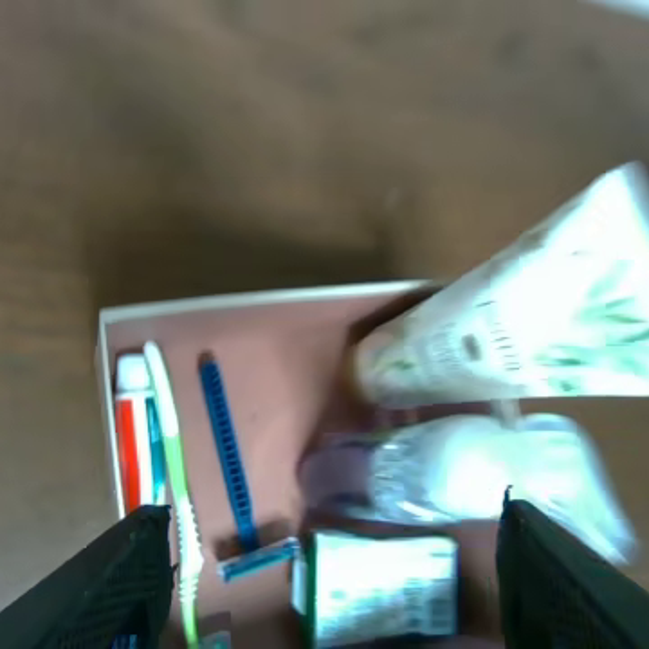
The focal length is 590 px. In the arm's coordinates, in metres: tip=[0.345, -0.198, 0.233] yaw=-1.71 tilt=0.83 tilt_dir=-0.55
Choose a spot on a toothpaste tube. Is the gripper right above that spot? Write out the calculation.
Toothpaste tube: pixel (572, 321)
Where the gripper would land: (131, 508)
Error right in the picture ≈ 0.126 m
Error up in the picture ≈ 0.068 m
Picture right, in the arm's axes = (cos(yaw), sin(yaw)) = (cos(-1.71), sin(-1.71)) = (-0.139, -0.990)
Picture up, in the arm's axes = (-sin(yaw), cos(yaw)) = (0.990, -0.139)
Move = error right × picture right + error up × picture up = 0.126 × (-0.139, -0.990) + 0.068 × (0.990, -0.139) = (0.050, -0.134) m
New position = tip + move = (0.345, -0.198) + (0.050, -0.134) = (0.395, -0.332) m
Distance to move = √(0.050² + (-0.134)²) = 0.143 m
Lined up (within 0.02 m)? 0.143 ≥ 0.02, so no
